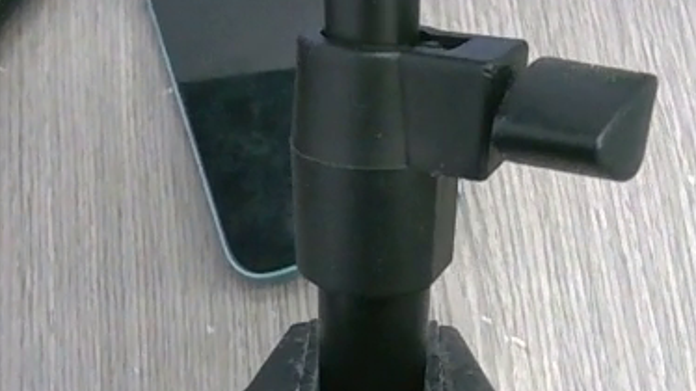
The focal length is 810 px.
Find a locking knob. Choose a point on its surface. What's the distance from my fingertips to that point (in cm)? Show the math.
Where the fingertips would meet: at (366, 345), depth ≈ 14.9 cm
Locking knob: at (572, 118), depth ≈ 8.6 cm
Ahead = object depth - fingertip depth = 8.6 - 14.9 = -6.3 cm
Right of the fingertips ≈ 2.3 cm
Down from the fingertips ≈ -3.2 cm
Total distance = √(ahead² + right² + down²) = √((-6.3)² + 2.3² + (-3.2)²) = 7.4 cm
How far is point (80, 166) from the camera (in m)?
0.25
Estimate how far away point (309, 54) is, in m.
0.10
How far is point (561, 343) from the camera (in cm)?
23.0
